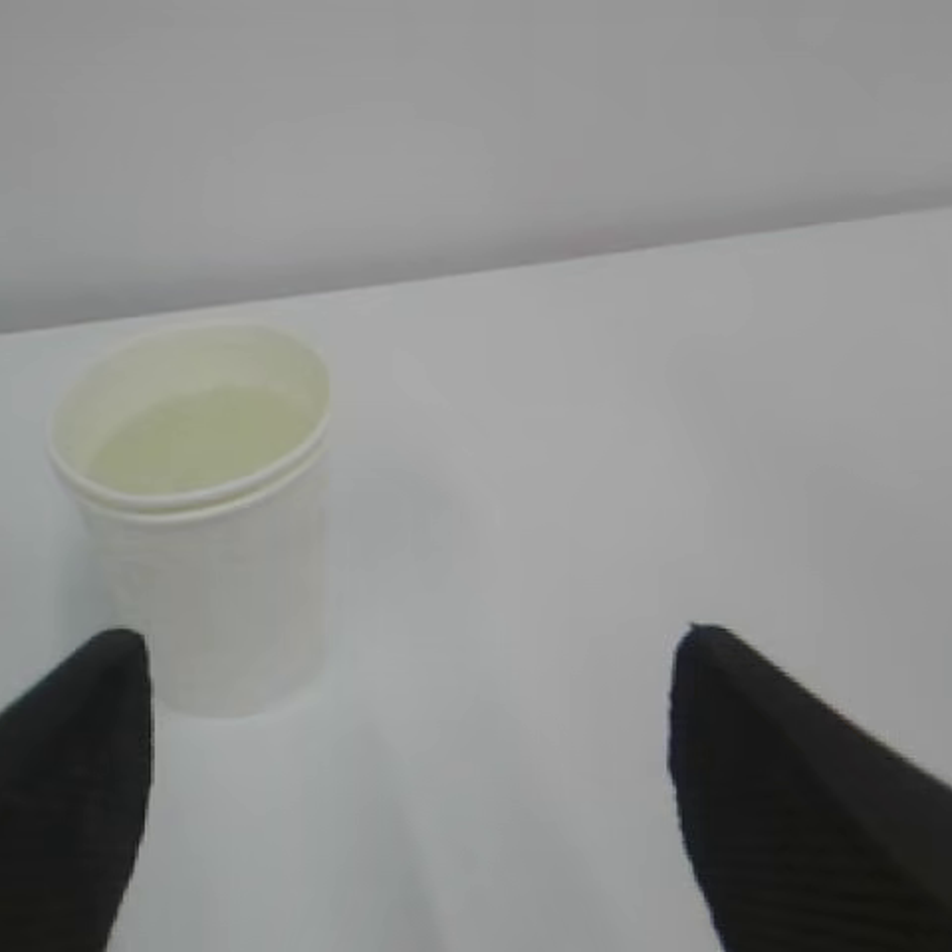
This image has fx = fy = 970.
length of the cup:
10.2 cm
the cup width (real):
5.5 cm
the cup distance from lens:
25.1 cm
